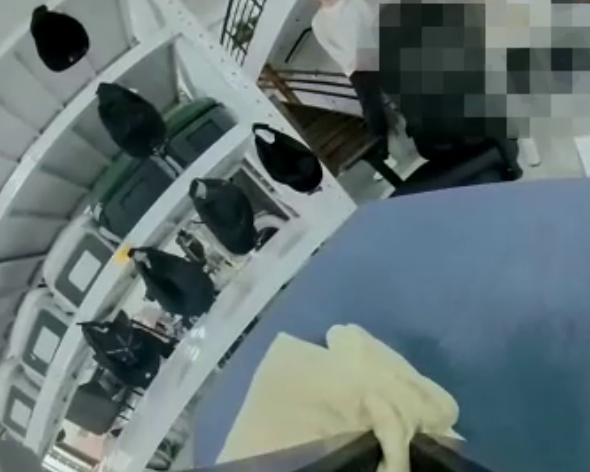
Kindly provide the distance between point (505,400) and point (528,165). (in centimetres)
approximately 184.5 cm
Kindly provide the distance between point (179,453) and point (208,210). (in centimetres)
approximately 159.4 cm
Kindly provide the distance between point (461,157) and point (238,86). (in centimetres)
approximately 88.3 cm
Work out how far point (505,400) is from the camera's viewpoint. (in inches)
approximately 4.6 in
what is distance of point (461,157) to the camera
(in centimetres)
approximately 100.0 cm
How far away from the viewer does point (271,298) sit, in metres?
approximately 0.945 m
